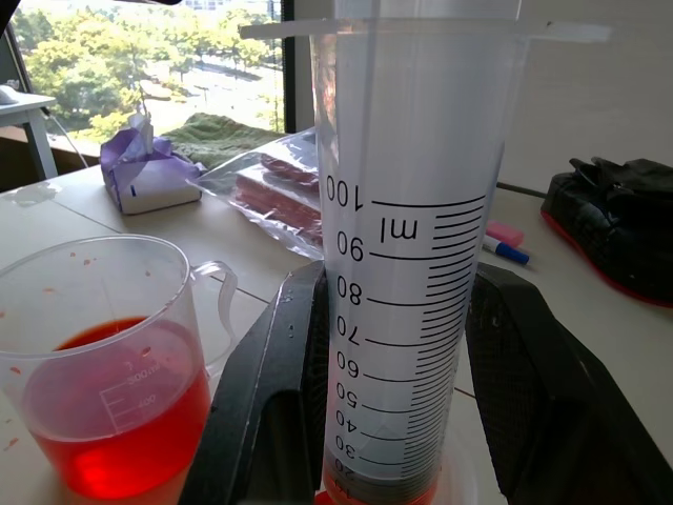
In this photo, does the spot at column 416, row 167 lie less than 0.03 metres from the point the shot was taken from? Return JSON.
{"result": false}
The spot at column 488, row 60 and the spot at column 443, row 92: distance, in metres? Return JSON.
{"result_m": 0.008}
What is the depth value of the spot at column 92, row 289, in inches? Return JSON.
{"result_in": 9.0}
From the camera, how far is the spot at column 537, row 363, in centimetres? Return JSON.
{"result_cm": 6.1}
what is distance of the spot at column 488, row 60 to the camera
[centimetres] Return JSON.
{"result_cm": 6.3}
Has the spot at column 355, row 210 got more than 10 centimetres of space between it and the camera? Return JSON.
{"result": false}
